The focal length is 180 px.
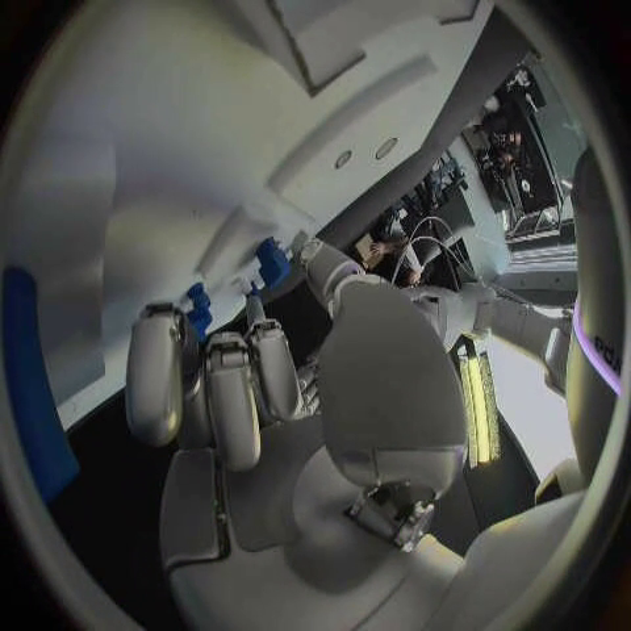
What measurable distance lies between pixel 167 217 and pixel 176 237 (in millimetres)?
14

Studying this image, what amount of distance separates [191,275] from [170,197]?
6.3 centimetres

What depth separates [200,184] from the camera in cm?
5.4

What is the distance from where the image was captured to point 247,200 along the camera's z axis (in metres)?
0.083

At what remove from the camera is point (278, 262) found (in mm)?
123

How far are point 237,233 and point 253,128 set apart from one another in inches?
2.16

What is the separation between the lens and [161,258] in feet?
0.215

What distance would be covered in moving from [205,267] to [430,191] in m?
0.718

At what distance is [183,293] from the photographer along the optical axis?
0.111 m

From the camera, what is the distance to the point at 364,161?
0.112 metres

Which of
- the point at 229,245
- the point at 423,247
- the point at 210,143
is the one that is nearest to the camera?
the point at 210,143

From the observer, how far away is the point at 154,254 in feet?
0.196

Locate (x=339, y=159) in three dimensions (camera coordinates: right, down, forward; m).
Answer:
(0.018, -0.077, 0.094)

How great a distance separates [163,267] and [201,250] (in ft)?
0.078

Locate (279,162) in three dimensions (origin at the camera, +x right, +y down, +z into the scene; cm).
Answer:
(-1.5, -6.0, 7.5)

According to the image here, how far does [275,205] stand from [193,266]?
2.38 inches

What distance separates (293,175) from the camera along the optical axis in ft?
0.273

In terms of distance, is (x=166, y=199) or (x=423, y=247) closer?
(x=166, y=199)

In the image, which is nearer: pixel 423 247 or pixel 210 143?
pixel 210 143

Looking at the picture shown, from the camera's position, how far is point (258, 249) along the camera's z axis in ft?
0.437

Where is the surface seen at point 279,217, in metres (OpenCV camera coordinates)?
(-0.023, -0.057, 0.121)

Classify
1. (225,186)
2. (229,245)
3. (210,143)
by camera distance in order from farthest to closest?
1. (229,245)
2. (225,186)
3. (210,143)

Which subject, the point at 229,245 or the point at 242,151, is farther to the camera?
the point at 229,245
